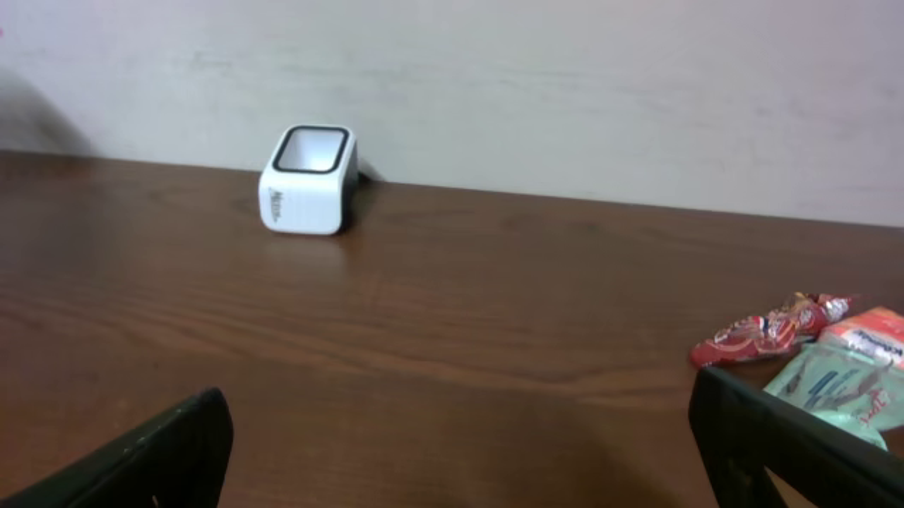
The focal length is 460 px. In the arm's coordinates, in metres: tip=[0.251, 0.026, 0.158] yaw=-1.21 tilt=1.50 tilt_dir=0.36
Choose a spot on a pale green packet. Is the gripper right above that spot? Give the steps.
Pale green packet: at (834, 381)
Where the gripper would land: below the picture
Gap right in the picture ≈ 0.254 m
Gap up in the picture ≈ 0.154 m
Picture right, in the arm's axes = (cos(yaw), sin(yaw)) = (cos(-1.21), sin(-1.21)) = (0.353, -0.936)
Picture up, in the arm's axes = (-sin(yaw), cos(yaw)) = (0.936, 0.353)
Move = gap right × picture right + gap up × picture up = 0.254 × (0.353, -0.936) + 0.154 × (0.936, 0.353) = (0.234, -0.183) m
Target = tip + move = (0.251, 0.026) + (0.234, -0.183) = (0.485, -0.157) m
Length of the move = √(0.234² + (-0.183)²) = 0.297 m
Lined up (within 0.02 m)? 0.297 ≥ 0.02, so no
